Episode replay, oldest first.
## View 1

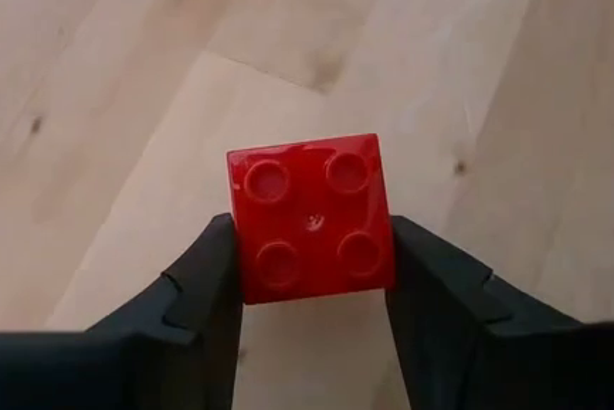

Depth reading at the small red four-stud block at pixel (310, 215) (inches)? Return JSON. {"result_in": 3.6}
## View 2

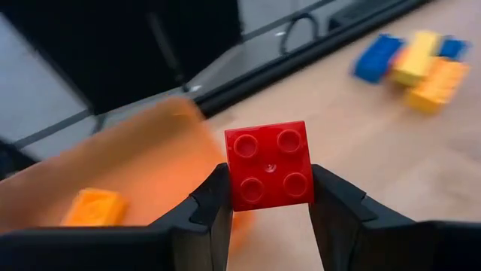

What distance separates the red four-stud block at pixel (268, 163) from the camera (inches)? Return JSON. {"result_in": 3.6}
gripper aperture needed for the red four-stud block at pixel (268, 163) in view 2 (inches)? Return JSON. {"result_in": 1.2}
